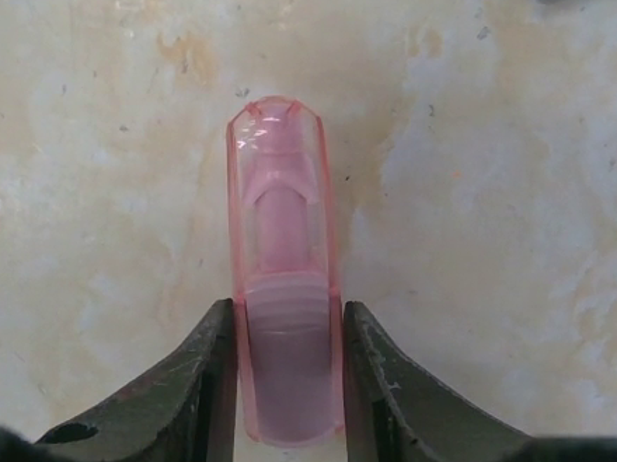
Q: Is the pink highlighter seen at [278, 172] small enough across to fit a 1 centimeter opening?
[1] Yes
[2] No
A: 2
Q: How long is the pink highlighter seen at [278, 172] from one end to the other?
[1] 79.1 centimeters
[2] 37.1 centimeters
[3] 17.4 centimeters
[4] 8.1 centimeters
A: 4
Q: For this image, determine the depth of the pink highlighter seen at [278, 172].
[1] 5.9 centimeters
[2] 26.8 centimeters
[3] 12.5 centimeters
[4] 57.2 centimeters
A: 3
